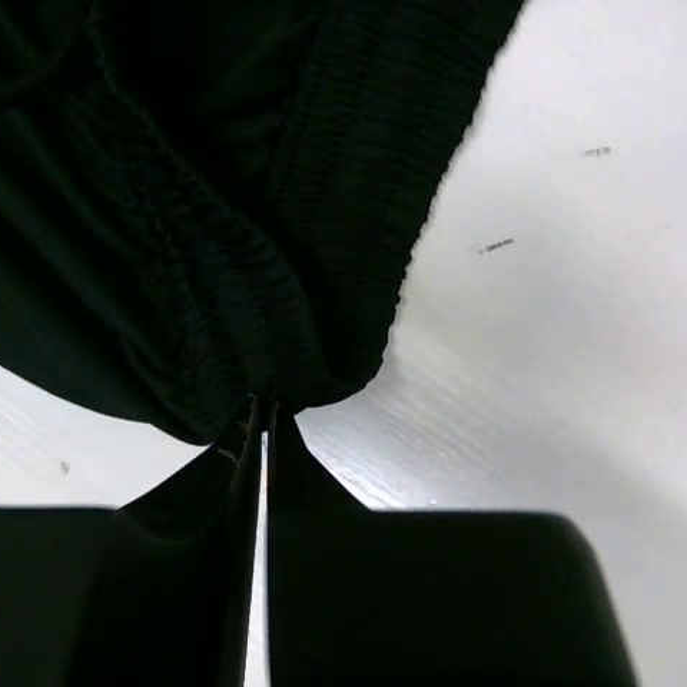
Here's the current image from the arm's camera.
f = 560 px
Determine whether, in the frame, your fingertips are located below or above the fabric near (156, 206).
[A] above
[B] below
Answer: B
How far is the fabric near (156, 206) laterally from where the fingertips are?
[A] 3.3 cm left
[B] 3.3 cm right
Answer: A
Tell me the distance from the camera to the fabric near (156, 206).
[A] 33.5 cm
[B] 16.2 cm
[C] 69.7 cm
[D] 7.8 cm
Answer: B
